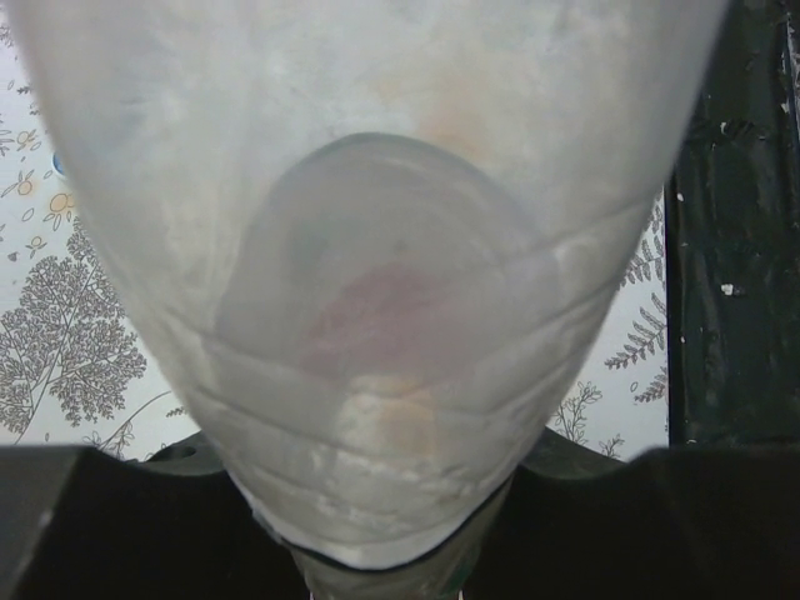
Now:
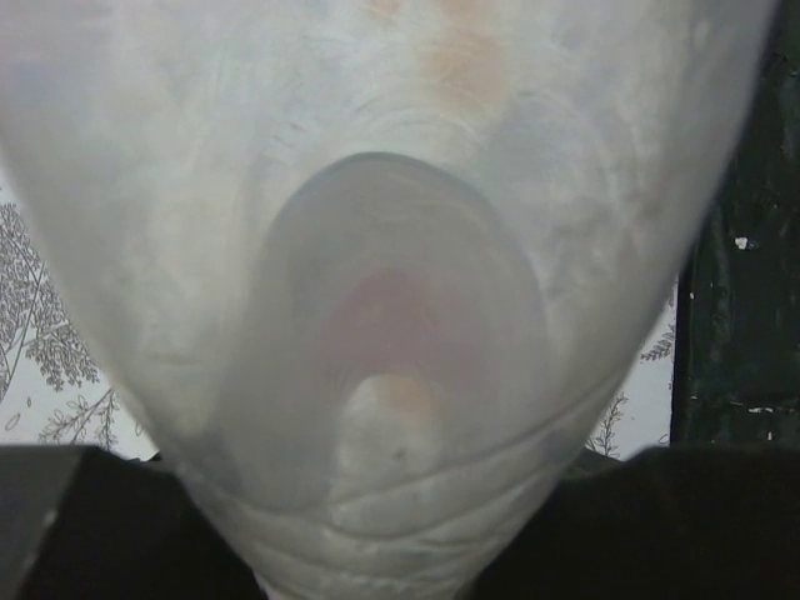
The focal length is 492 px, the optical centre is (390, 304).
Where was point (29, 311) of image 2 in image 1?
[57, 352]
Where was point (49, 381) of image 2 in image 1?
[67, 417]
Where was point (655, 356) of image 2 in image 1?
[649, 398]
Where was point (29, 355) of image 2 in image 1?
[52, 392]
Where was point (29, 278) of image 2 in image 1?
[61, 321]
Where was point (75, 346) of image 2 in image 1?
[95, 384]
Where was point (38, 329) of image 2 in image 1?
[63, 368]
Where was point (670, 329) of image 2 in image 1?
[662, 371]
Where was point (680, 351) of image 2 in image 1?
[674, 395]
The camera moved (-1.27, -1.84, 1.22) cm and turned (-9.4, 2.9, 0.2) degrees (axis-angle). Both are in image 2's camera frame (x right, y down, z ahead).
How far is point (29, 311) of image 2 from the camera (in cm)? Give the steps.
Same point in image 1: (57, 352)
Lens distortion: small
With the camera's turn undone = (57, 352) rotated by (9.4, -2.9, -0.2) degrees = (20, 273)
Parallax in y = 273 - 311 = -38 px
Pixels from centre = 273 - 304 = -31 px
Depth = (focal length * move down - pixels from centre * move ahead) / parallax = (492 * (-1.84) - (-31) * 1.22) / (-38) = (-905.28 - (-37.82)) / (-38) = -867.46 / (-38) = 22.8 cm
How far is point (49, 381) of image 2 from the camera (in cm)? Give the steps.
Same point in image 1: (67, 417)
Lens distortion: small
With the camera's turn undone = (67, 417) rotated by (9.4, -2.9, -0.2) degrees = (39, 338)
Parallax in y = 338 - 381 = -43 px
Pixels from centre = 338 - 304 = 34 px
Depth = (focal length * move down - pixels from centre * move ahead) / parallax = (492 * (-1.84) - 34 * 1.22) / (-43) = (-905.28 - 41.48) / (-43) = -946.76 / (-43) = 22.0 cm
